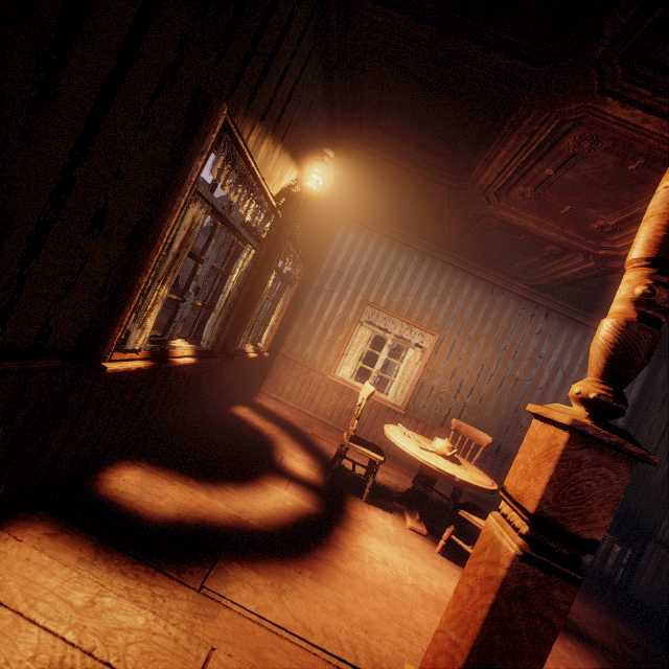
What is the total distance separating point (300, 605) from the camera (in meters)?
1.97

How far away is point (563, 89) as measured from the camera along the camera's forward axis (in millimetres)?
2510

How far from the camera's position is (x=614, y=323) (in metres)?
1.48

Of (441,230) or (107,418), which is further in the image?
(441,230)

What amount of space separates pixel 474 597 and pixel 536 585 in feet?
0.91

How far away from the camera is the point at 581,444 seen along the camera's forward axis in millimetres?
1362

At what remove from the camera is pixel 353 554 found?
2.73 meters

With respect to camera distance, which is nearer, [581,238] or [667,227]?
[667,227]

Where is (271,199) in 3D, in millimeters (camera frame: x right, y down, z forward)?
(-565, -1210, 2990)

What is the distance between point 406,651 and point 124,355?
96.4 inches

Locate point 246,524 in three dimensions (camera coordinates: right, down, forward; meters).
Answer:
(-0.66, 1.41, 2.48)

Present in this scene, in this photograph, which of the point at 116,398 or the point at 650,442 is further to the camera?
the point at 650,442

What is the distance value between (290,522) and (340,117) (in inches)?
162

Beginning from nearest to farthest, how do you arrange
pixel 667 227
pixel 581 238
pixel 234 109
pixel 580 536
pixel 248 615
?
pixel 580 536 < pixel 667 227 < pixel 248 615 < pixel 234 109 < pixel 581 238

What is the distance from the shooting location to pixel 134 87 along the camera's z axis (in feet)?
4.66

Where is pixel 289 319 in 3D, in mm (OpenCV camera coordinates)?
(-861, -287, 6336)

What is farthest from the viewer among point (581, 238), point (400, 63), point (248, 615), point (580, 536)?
point (581, 238)

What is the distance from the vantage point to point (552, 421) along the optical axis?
1.48 m

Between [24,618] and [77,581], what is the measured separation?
0.23 m

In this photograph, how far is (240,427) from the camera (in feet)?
14.0

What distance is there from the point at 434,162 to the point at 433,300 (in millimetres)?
2877

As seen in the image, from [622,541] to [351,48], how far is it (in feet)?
24.0

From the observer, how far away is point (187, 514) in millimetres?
2299
